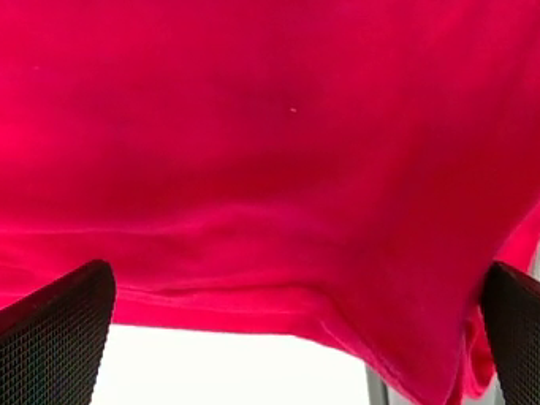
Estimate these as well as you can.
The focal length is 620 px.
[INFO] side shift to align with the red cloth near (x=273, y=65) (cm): left: 0.4
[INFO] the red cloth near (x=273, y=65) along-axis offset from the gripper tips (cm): 3.1
